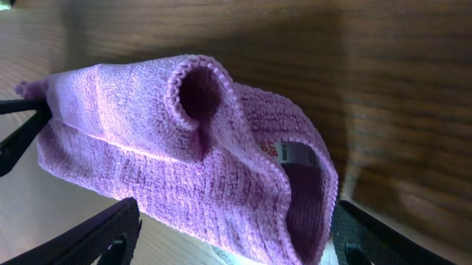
Are the fingers to the left of the cloth seen at (x=259, y=206)? -> Yes
Which direction on screen, down or up, brings the cloth seen at (x=259, y=206) to the white care label seen at (x=289, y=152)? -> Up
Is a rightward move of the white care label seen at (x=289, y=152) required to bring it in line with the stationary gripper? -> No
moving the gripper 4cm forward: do the fingertips end up short of the white care label seen at (x=289, y=152)? -> No
